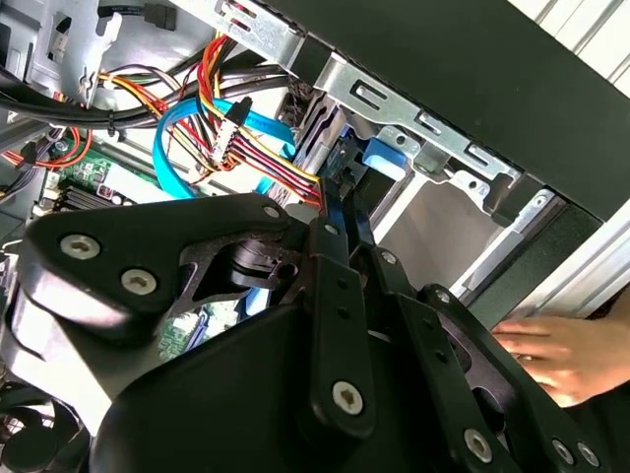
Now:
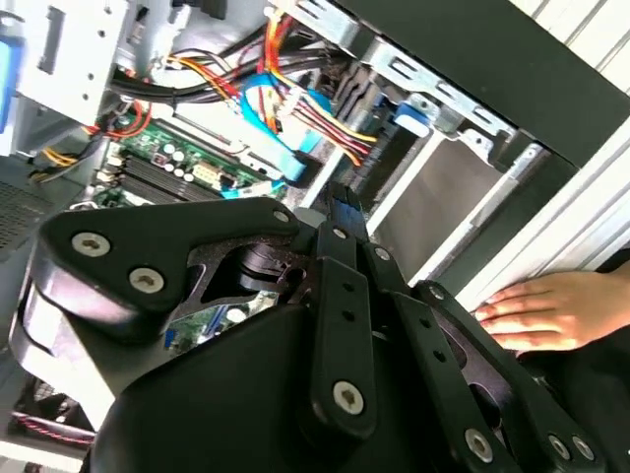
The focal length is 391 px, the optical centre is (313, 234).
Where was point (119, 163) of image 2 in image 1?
[56, 196]
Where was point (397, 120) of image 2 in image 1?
[365, 160]
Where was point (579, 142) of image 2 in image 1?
[603, 189]
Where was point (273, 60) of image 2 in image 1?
[203, 84]
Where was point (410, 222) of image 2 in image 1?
hidden
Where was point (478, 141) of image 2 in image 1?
[472, 184]
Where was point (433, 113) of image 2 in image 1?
[413, 151]
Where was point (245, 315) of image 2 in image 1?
hidden
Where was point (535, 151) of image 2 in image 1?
[546, 199]
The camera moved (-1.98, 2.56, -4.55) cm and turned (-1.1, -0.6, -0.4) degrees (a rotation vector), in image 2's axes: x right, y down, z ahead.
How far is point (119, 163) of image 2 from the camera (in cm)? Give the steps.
In image 1: (56, 196)
Lens distortion: small
Corrected for the turn = (56, 196) rotated by (1.1, 0.6, 0.4) degrees = (62, 187)
Shift in x = 62 − 119 = -57 px
Pixels from centre = 62 − 313 = -251 px
Depth = (focal length × move right − pixels from centre × move ahead) ÷ shift = (391 × (-1.98) − (-251) × (-4.55)) ÷ (-57) = (-774.18 − 1142.05) ÷ (-57) = -1916.23 ÷ (-57) = 33.6 cm
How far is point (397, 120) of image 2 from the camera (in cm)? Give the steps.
In image 1: (365, 160)
Lens distortion: small
Corrected for the turn = (365, 160) rotated by (1.1, 0.6, 0.4) degrees = (370, 152)
Shift in y = 152 − 120 = 32 px
Pixels from centre = 152 − 234 = -82 px
Depth = (focal length × move down − pixels from centre × move ahead) ÷ shift = (391 × 2.56 − (-82) × (-4.55)) ÷ 32 = (1000.96 − 373.1) ÷ 32 = 627.86 ÷ 32 = 19.6 cm
